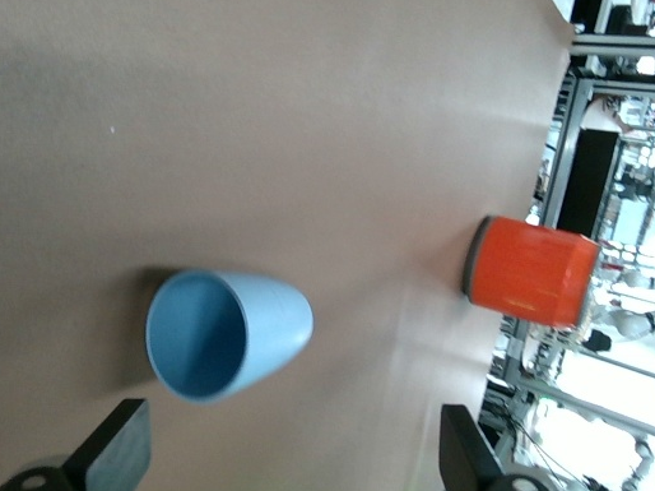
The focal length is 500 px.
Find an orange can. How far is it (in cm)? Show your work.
Location: (528, 271)
Edges: (468, 256), (588, 286)
Size in the image = sqrt((588 - 468)^2 + (286 - 256)^2) = 124 px
True size ≈ 20.2 cm
Distance = focal length * true size / size in the image = 500 * 20.2 / 124 = 81.5 cm
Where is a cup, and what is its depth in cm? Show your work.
Location: (224, 330)
Edges: (147, 336), (310, 336)
Size in the image = 310 - 147 = 163 px
True size ≈ 11.2 cm
Distance = focal length * true size / size in the image = 500 * 11.2 / 163 = 34.4 cm
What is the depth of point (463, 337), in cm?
105.2
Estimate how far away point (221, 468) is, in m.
0.416
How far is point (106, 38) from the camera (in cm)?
24.3
